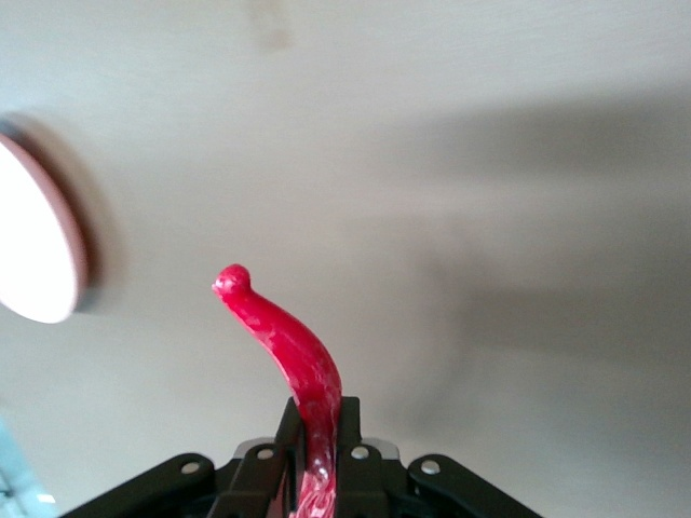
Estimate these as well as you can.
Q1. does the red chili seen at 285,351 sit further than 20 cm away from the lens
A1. No

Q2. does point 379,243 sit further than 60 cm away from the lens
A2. No

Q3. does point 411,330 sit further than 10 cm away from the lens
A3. Yes

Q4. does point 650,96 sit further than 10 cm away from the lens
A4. Yes

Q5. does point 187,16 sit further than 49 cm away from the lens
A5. No

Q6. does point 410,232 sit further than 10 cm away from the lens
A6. Yes

